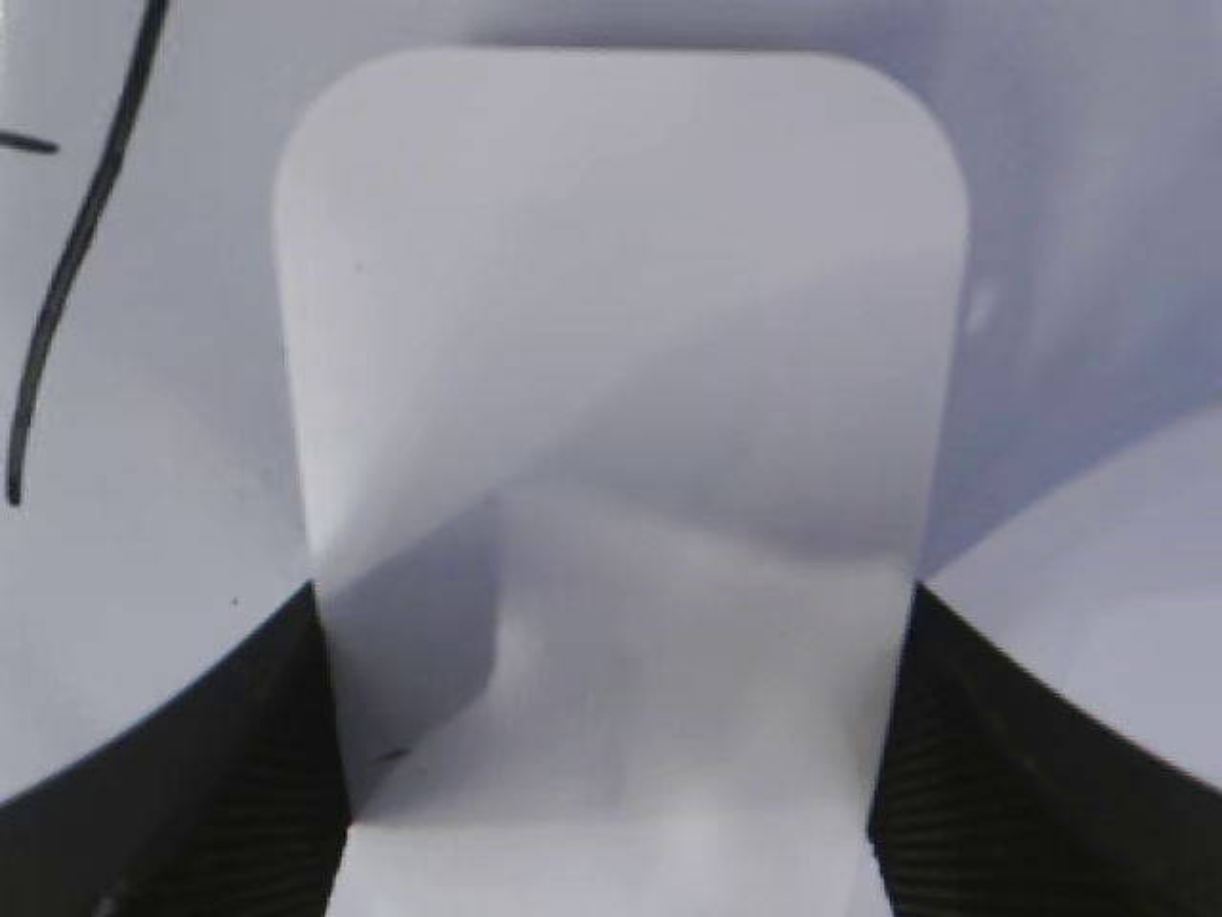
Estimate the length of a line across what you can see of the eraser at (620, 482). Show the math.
Physical span ~ 6.5 cm
Endpoints: (302, 482), (928, 482)
Span in the image = 928 - 302 = 626 px
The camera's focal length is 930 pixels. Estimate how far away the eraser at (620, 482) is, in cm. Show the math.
Depth = focal length * physical span / span in the image = 930 * 6.5 / 626 = 9.7 cm
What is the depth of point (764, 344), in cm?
9.4
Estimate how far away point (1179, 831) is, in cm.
6.5
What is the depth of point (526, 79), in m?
0.09
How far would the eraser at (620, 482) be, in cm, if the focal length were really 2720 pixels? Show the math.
Depth = focal length * physical span / span in the image = 2720 * 6.5 / 626 = 28.2 cm
